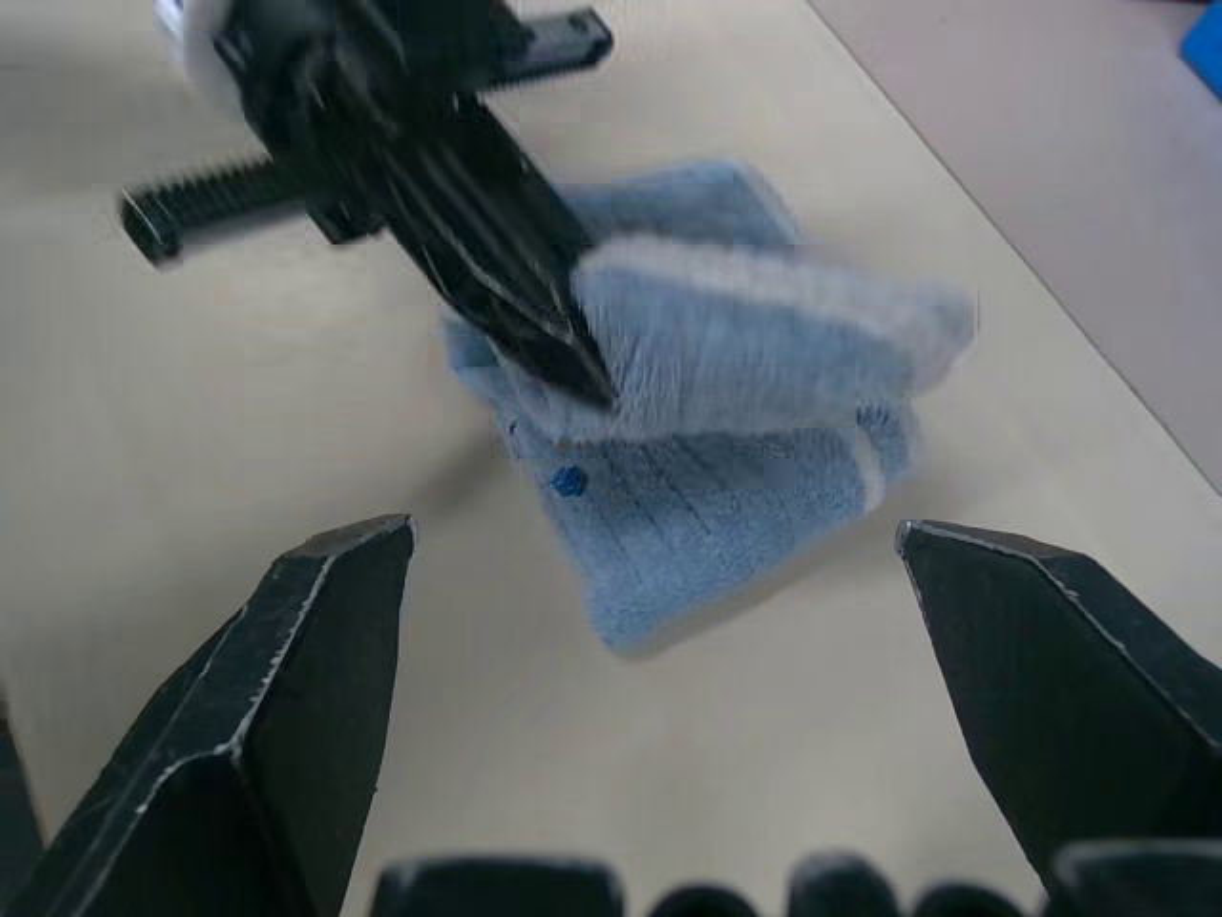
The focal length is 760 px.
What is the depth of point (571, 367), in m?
0.16
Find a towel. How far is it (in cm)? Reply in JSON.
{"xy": [766, 363], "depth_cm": 15.8}
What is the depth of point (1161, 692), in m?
0.06
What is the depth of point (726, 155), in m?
0.31
